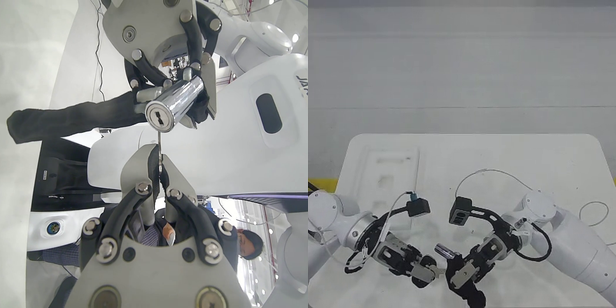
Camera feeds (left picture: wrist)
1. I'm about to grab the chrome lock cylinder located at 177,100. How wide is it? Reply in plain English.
To grasp the chrome lock cylinder located at 177,100, the gripper must open about 1.8 centimeters.
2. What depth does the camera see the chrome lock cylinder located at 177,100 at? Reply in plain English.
The chrome lock cylinder located at 177,100 sits 7.7 centimeters from the camera.
